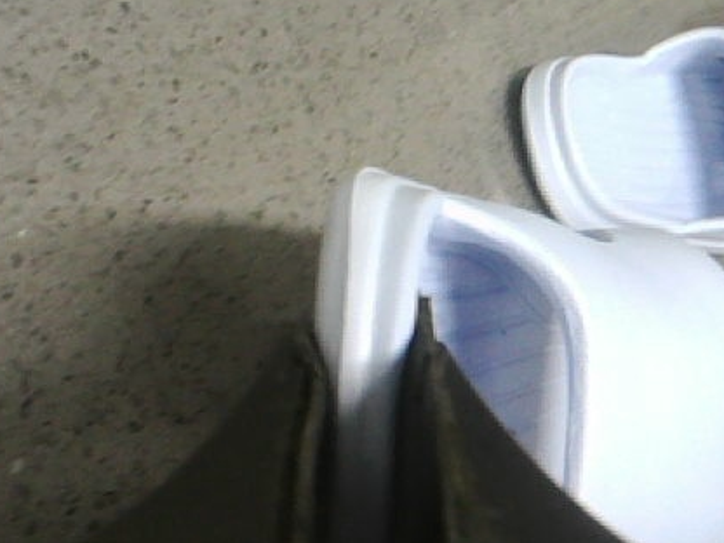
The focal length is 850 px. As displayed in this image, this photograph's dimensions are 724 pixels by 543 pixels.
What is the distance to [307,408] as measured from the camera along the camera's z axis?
10.1 cm

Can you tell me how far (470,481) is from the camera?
84mm

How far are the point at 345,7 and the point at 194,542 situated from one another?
9.65 inches

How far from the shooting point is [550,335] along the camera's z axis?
6.51 inches

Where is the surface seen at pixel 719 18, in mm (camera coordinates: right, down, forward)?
(249, -176, 585)

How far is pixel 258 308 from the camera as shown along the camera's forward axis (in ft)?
0.738

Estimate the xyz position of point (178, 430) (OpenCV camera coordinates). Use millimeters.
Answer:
(-42, 36, 198)

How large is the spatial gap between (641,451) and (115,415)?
109 mm

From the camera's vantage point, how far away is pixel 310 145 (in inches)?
10.08

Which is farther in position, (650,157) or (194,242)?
(650,157)

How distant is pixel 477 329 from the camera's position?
0.172 m

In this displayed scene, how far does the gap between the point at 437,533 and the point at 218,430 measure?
0.086 feet

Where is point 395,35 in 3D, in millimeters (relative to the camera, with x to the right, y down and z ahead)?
(12, -85, 304)

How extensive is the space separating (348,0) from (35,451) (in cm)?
18.3

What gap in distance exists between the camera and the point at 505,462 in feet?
0.294

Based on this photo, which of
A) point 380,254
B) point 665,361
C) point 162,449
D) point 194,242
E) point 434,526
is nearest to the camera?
point 434,526

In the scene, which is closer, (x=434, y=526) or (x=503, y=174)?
(x=434, y=526)

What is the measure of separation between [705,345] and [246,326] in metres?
0.109

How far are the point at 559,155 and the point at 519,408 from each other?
0.187 metres

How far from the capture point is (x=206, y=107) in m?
0.231

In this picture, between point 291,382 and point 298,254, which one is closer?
point 291,382

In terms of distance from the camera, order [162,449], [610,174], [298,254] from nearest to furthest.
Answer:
[162,449] → [298,254] → [610,174]

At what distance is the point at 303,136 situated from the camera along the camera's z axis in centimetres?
25.5
